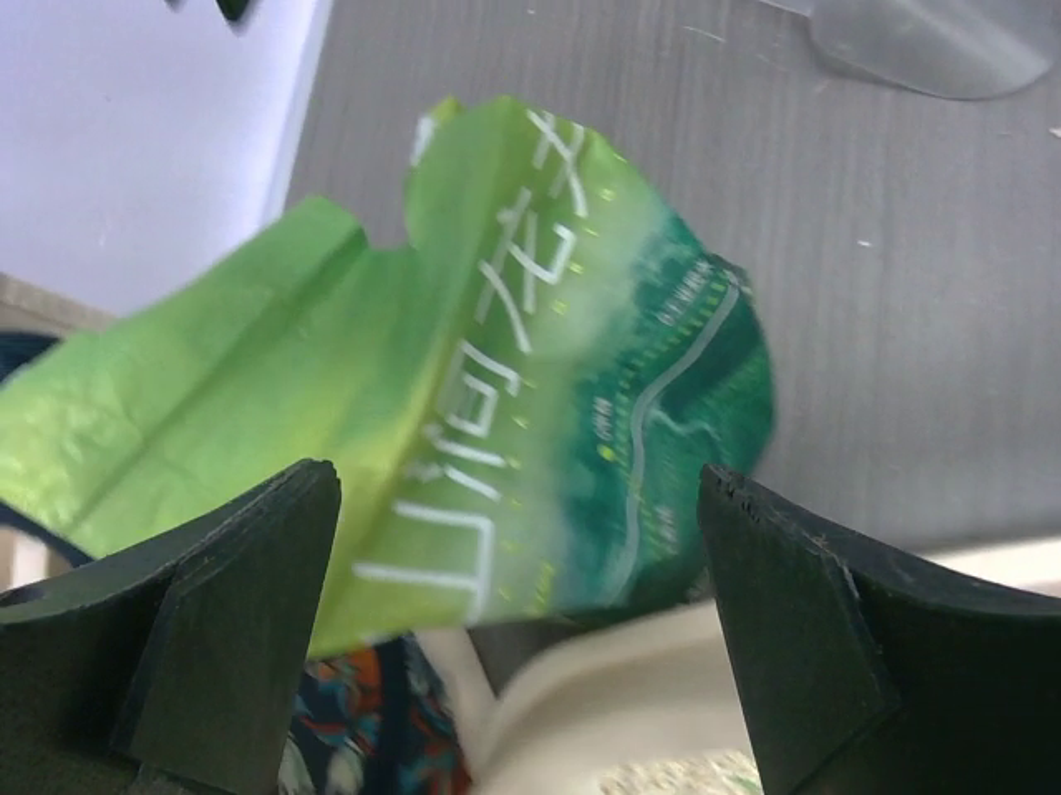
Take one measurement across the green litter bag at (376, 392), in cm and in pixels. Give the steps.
Actual size ≈ 14.6 cm
Edge pixels: (271, 227), (518, 616)
Apparent size = √((518 - 271)² + (616 - 227)²) = 461 px
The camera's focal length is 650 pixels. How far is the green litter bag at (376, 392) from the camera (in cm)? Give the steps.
Distance from the camera = focal length · actual size / apparent size = 650 · 14.6 / 461 = 20.6 cm
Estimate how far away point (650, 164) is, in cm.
38.3
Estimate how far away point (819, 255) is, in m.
0.33
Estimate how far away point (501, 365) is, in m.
0.21
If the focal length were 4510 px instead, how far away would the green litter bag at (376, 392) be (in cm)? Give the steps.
Distance from the camera = focal length · actual size / apparent size = 4510 · 14.6 / 461 = 142.8 cm
